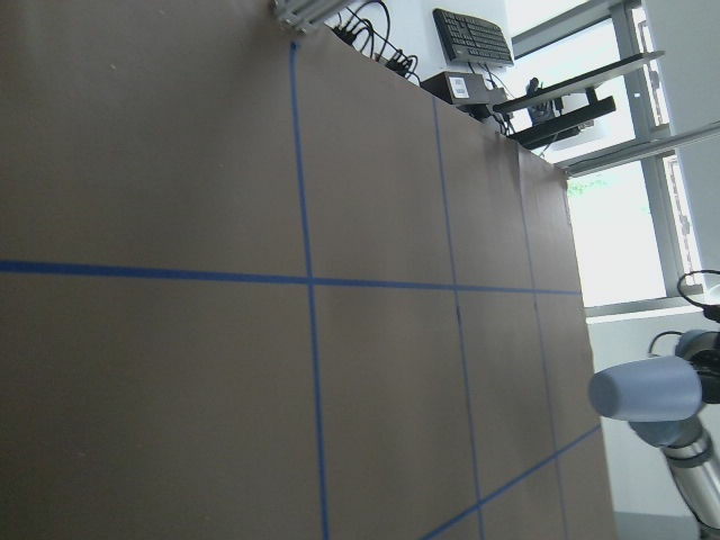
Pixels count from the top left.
I need to know which of pixel column 195, row 483 and pixel column 406, row 206 is farther from the camera.
I think pixel column 406, row 206.

In this picture, how far from the camera is pixel column 316, row 53?
I'd say 78.1cm.

please estimate depth for pixel column 489, row 68
Roughly 155.9cm.

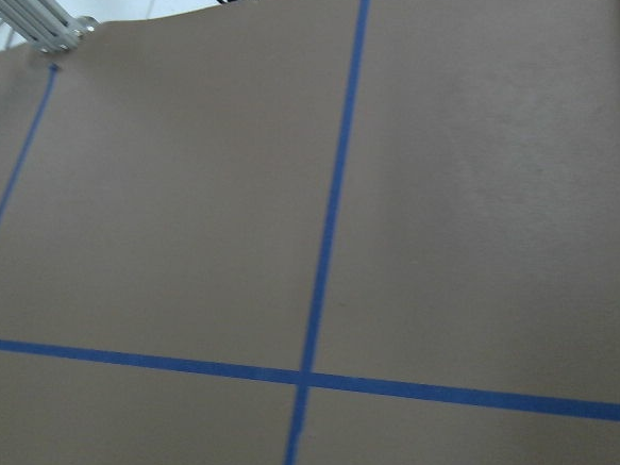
I need to know which of pixel column 425, row 260 and pixel column 285, row 139 is farther from the camera.
I think pixel column 285, row 139.

In this picture, how far from the camera is pixel column 42, row 205?
I'd say 51.4cm.

please estimate depth for pixel column 275, row 120
Roughly 45.8cm.

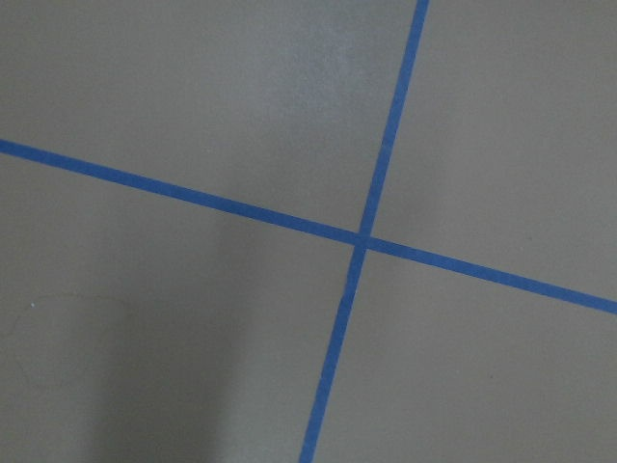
In this picture, how far from the camera is pixel column 509, row 358?
I'd say 35.5cm.

please estimate depth for pixel column 295, row 128
Roughly 35.5cm.

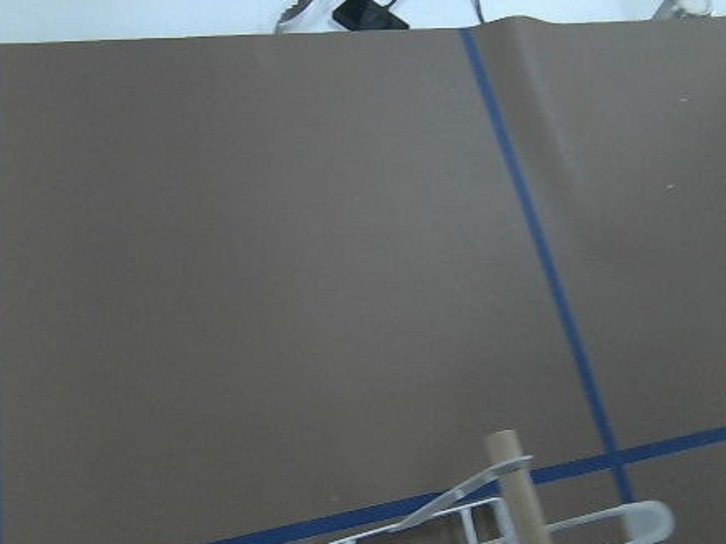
In this picture, how far from the camera is pixel column 306, row 179?
I'd say 59.1cm.

please estimate depth for pixel column 541, row 265
Roughly 60.4cm.

